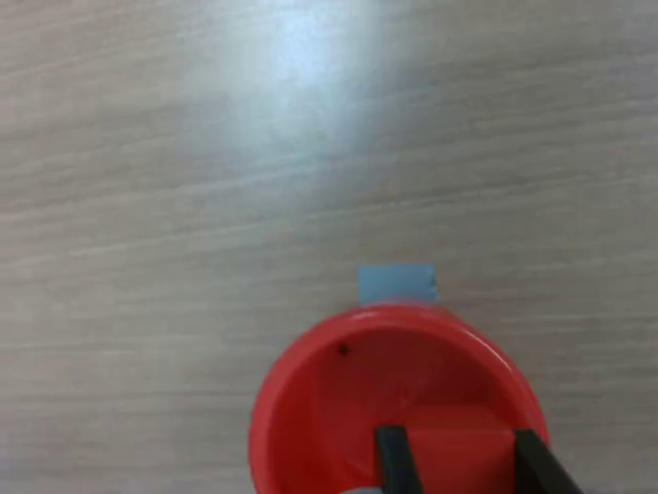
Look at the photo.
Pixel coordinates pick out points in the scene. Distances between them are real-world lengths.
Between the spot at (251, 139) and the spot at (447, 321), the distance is 13 centimetres.
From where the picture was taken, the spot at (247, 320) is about 28 centimetres away.
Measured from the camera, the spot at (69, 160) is 29 centimetres away.
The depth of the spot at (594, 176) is 25 centimetres.
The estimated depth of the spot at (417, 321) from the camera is 20 centimetres.
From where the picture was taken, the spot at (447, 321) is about 20 centimetres away.
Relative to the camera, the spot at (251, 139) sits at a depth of 27 centimetres.
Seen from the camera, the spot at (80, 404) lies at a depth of 30 centimetres.
